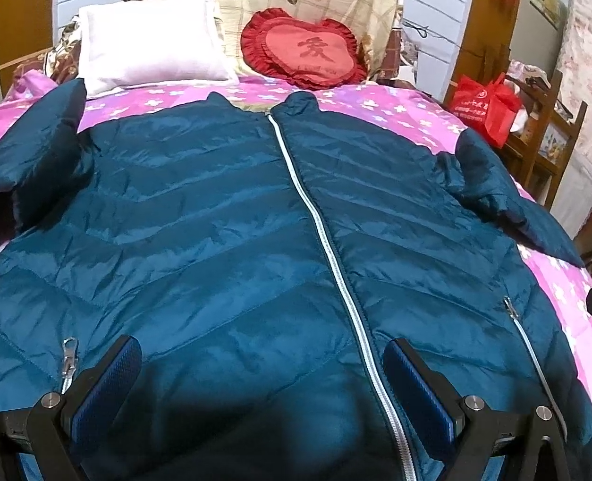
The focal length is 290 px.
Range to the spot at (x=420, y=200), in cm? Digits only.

33.3

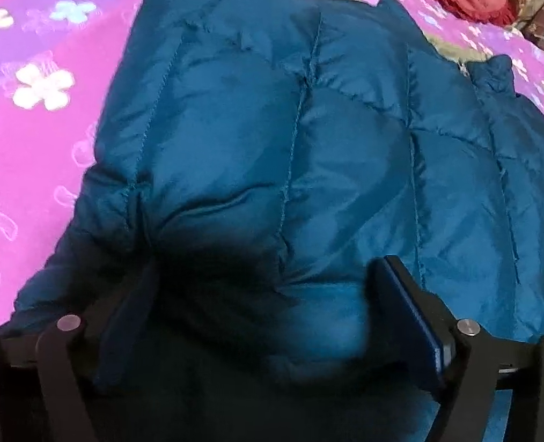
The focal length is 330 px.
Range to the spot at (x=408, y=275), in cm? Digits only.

10.1

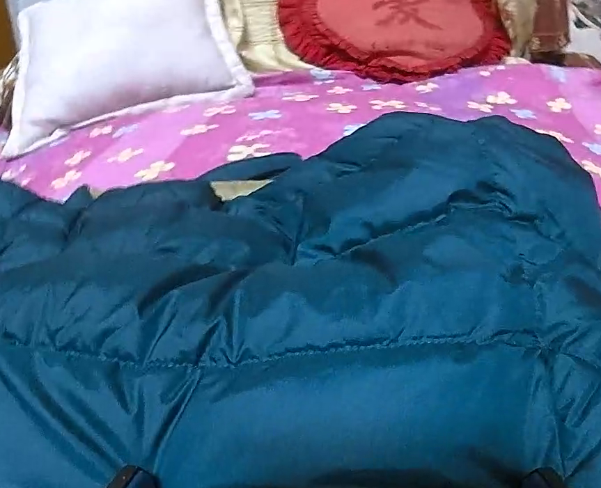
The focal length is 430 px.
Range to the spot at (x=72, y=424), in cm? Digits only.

10.6

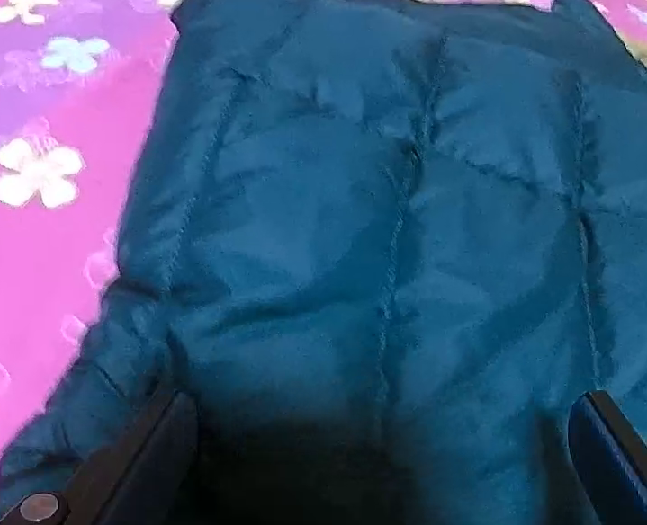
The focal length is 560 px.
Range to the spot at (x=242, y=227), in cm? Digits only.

13.9

